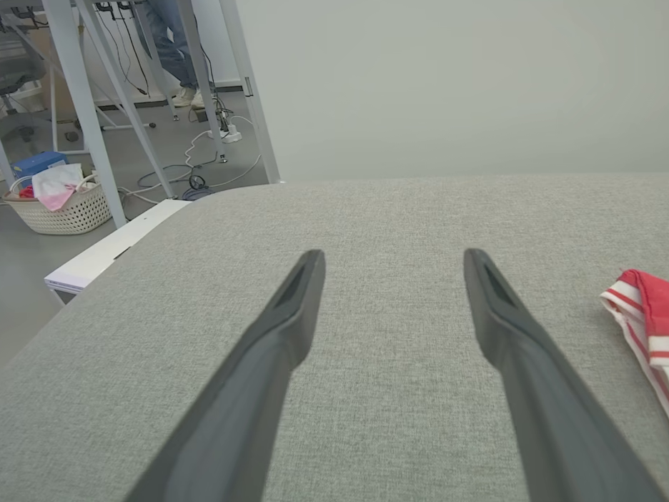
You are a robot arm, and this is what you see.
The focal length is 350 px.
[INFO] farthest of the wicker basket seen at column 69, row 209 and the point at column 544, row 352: The wicker basket seen at column 69, row 209.
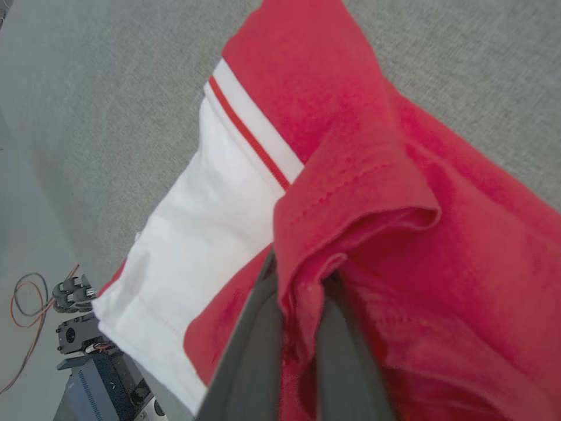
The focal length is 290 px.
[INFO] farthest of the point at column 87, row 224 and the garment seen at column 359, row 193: The point at column 87, row 224.
